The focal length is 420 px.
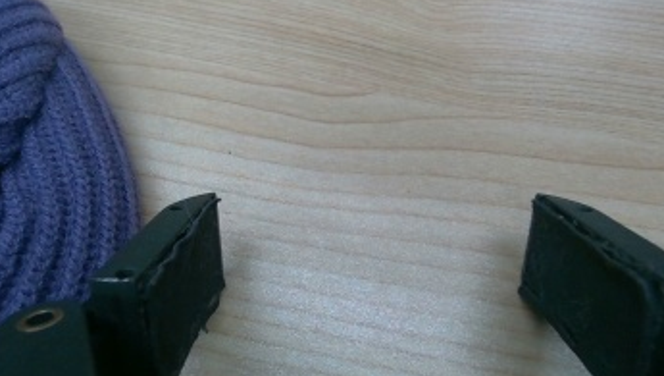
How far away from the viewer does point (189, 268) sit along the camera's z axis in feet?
0.241

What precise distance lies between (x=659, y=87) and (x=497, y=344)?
0.319 ft

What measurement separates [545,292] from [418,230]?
0.035 meters

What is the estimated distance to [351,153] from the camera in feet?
0.388

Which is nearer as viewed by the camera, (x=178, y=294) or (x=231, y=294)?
(x=178, y=294)

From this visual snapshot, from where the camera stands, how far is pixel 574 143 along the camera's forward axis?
0.389 ft

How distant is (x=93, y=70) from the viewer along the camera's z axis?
134 millimetres

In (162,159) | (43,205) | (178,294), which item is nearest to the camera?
(178,294)

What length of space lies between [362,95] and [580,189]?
6.6cm

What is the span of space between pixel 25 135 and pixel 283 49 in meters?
0.076

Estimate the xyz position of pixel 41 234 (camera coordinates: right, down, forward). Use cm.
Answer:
(-6.0, 1.0, 8.7)

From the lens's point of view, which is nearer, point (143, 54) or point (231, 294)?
point (231, 294)

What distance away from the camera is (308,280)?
10.2 cm

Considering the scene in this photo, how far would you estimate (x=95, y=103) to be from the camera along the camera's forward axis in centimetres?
11.2

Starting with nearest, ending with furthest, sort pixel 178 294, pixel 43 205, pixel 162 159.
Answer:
pixel 178 294 → pixel 43 205 → pixel 162 159

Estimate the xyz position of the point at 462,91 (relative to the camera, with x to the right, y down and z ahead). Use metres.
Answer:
(0.040, -0.029, 0.128)

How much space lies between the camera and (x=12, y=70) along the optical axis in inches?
3.92

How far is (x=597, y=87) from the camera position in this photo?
5.02 inches

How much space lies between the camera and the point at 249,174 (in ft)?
0.380

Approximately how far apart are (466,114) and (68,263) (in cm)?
10.8

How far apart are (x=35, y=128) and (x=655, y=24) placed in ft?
0.614

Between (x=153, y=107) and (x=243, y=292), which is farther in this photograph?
(x=153, y=107)

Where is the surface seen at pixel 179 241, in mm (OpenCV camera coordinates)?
(-26, 9, 71)
